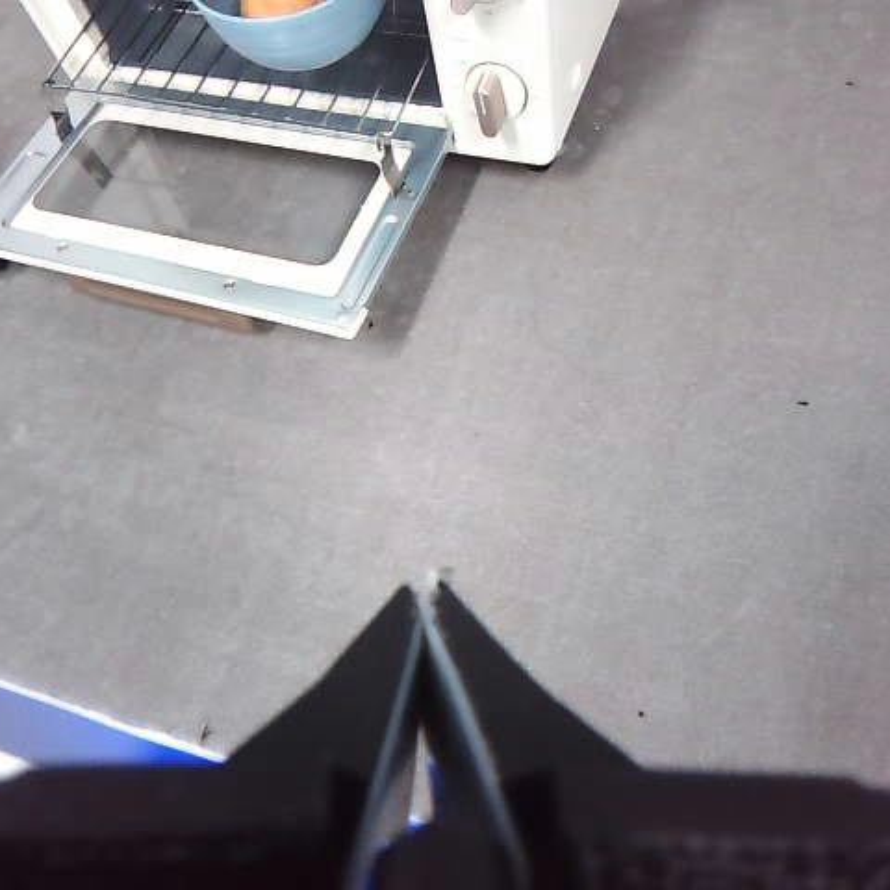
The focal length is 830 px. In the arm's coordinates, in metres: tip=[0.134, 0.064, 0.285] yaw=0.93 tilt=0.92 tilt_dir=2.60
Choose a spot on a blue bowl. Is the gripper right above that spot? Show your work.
Blue bowl: pixel (317, 36)
Going straight down, the gripper lands at: (505, 824)
Gap right in the picture: about -0.079 m
Gap up in the picture: about 0.379 m
Picture right, in the arm's axes = (cos(yaw), sin(yaw)) = (cos(0.93), sin(0.93)) = (0.598, 0.802)
Picture up, in the arm's axes = (-sin(yaw), cos(yaw)) = (-0.802, 0.598)
Move = gap right * picture right + gap up * picture up = -0.079 * (0.598, 0.802) + 0.379 * (-0.802, 0.598) = (-0.351, 0.163) m
Target = tip + move = (0.134, 0.064) + (-0.351, 0.163) = (-0.217, 0.227) m
Distance to move = sqrt((-0.351)^2 + 0.163^2) = 0.387 m
Lined up (within 0.02 m)? 0.387 >= 0.02, so no
